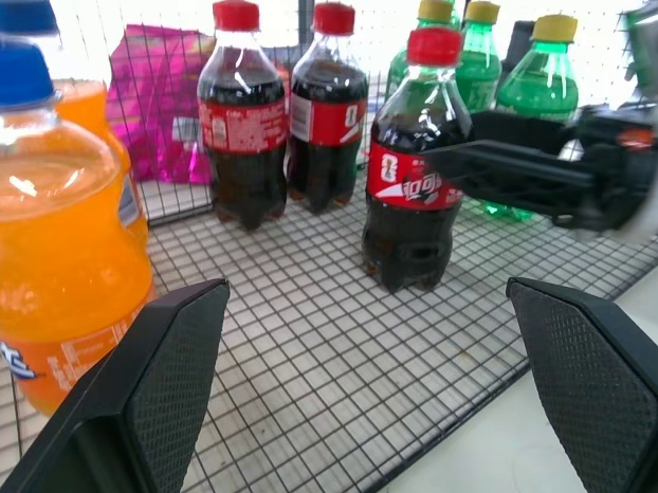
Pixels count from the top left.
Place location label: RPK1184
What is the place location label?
The place location label is RPK1184.
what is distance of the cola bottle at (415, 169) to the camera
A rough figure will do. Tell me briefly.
9in or so.
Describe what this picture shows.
Bottles of soft drink stand on and around a black wire grid, with a dark gripper reaching in from the right toward a red-capped bottle and two black gripper fingers in the foreground.
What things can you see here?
There are bottles of dark, orange and green drinks, a shiny pink package, black wire mesh and dark gripper parts.
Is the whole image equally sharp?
No, the dark gripper at the right is blurry while the bottles in the middle are fairly clear.
